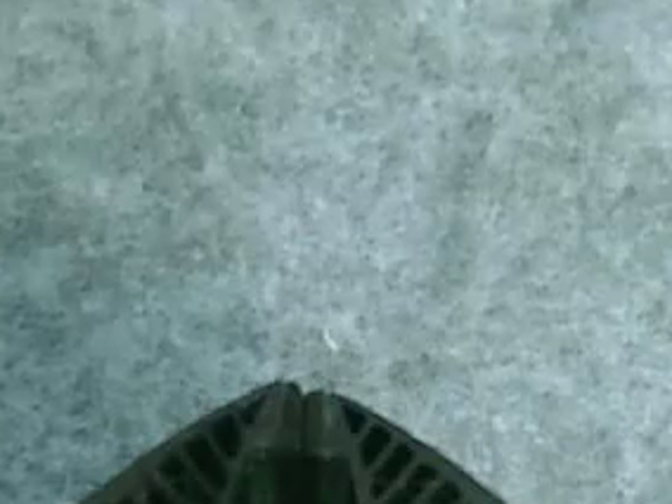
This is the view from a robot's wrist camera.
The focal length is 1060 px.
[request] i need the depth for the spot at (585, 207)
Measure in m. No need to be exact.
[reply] 0.14 m
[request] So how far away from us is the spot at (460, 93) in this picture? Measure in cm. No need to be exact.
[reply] 14 cm
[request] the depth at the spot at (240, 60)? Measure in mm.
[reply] 138 mm
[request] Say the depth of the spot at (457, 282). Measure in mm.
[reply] 139 mm
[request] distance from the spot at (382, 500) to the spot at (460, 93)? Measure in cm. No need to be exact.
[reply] 6 cm
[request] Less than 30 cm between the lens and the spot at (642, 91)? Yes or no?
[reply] Yes
